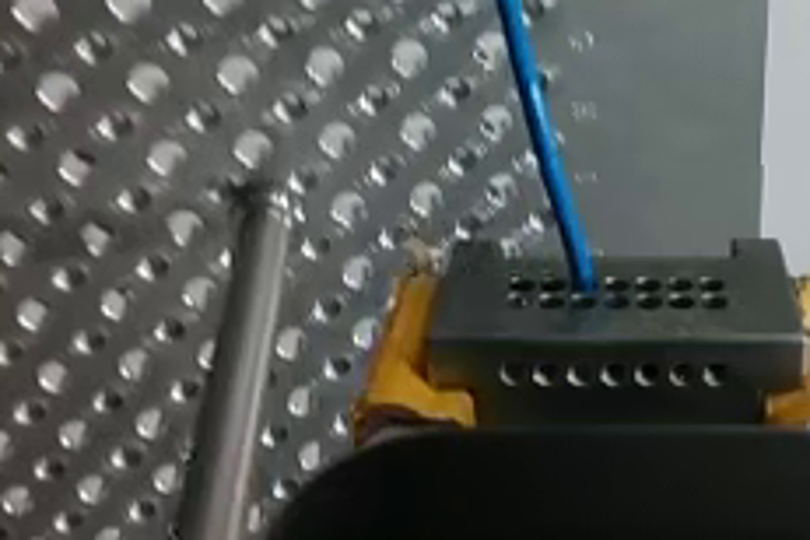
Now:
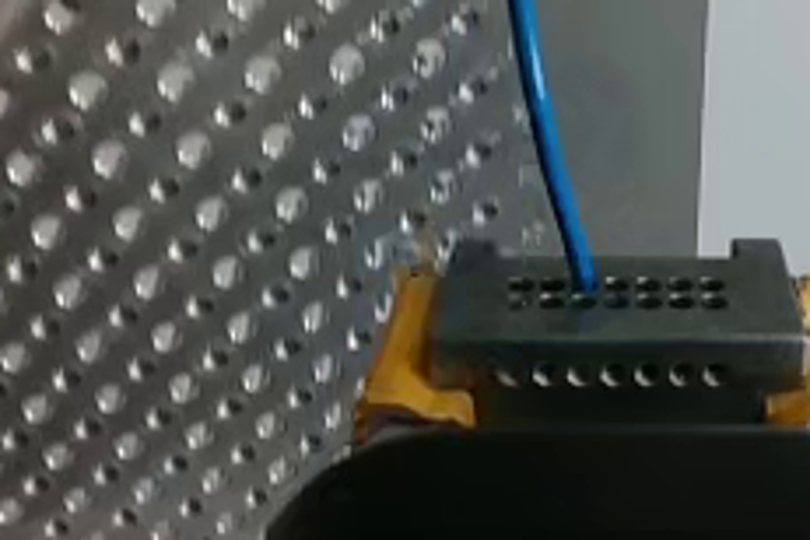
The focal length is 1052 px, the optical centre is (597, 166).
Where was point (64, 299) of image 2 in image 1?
out of view
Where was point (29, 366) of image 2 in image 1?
out of view
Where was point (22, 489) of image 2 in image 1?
out of view
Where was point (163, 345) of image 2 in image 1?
out of view
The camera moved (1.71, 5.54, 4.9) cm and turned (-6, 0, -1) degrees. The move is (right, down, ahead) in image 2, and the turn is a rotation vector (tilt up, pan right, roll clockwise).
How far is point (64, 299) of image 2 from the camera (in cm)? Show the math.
Same point in image 1: out of view, so can't triangulate
Depth ≈ 28.3 cm
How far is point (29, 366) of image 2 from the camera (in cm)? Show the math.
Same point in image 1: out of view, so can't triangulate
Depth ≈ 29.1 cm
